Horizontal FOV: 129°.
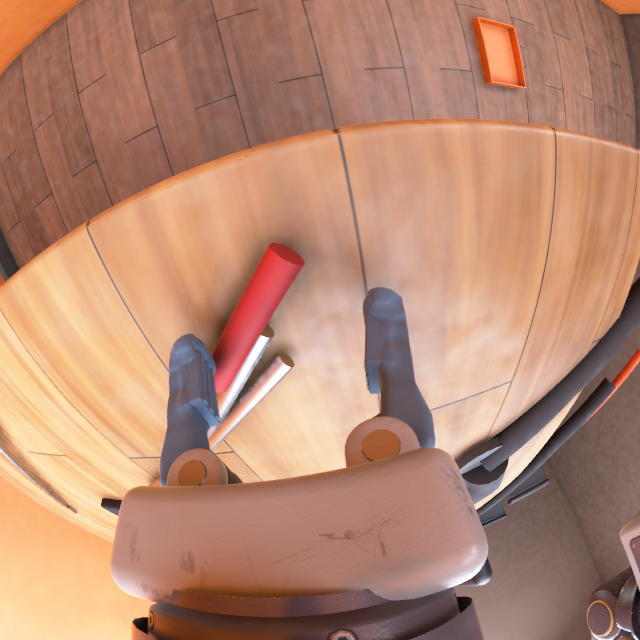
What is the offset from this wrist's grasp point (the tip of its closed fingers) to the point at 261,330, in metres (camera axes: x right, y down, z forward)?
(-0.009, 0.000, -0.001)

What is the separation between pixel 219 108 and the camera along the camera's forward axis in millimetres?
586

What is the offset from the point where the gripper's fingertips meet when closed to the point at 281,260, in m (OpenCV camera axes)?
(0.002, -0.026, -0.021)

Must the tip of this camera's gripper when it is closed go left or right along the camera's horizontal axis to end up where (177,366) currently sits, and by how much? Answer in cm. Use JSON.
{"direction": "left", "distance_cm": 4.2}

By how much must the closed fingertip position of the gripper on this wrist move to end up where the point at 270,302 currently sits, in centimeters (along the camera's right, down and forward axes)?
(-0.4, -1.2, -1.2)

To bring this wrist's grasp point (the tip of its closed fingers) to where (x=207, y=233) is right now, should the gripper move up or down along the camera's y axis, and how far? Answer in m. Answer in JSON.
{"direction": "up", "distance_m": 0.041}

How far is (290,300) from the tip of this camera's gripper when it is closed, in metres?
0.02

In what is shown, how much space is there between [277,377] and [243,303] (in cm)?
4.9

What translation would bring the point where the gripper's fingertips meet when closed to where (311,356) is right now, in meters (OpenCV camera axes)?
(0.011, 0.015, 0.032)

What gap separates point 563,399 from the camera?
21.4 centimetres

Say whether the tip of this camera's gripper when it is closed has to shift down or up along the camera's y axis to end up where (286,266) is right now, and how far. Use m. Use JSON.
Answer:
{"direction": "up", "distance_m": 0.024}

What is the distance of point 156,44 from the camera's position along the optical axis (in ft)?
1.39

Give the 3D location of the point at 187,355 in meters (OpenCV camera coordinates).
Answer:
(-0.053, 0.014, 0.105)

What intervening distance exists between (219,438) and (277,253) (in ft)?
0.42

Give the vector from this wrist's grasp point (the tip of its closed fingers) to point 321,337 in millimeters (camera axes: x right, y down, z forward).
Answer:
(17, 4, 26)

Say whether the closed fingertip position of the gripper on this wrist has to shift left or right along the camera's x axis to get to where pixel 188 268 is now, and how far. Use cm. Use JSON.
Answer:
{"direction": "left", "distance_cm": 4.3}

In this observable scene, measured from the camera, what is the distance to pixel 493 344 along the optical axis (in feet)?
0.55

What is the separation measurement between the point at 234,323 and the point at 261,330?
12 millimetres

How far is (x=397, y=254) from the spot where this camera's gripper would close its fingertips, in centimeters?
6.2

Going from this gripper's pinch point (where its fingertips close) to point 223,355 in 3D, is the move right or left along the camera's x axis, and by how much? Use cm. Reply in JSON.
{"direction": "left", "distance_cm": 2.9}
